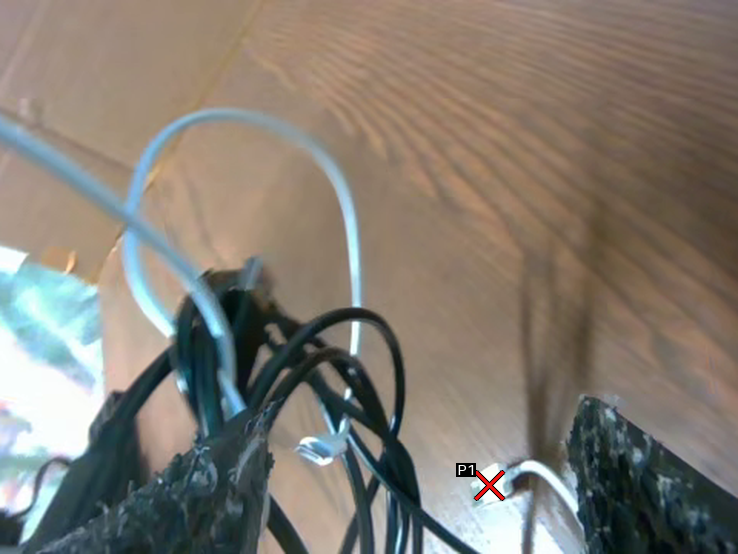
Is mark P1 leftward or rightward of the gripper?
Right!
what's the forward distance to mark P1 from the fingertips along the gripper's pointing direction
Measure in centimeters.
Around 10.3 centimeters forward.
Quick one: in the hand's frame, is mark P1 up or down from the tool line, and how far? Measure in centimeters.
Mark P1 is 12.0 centimeters down.
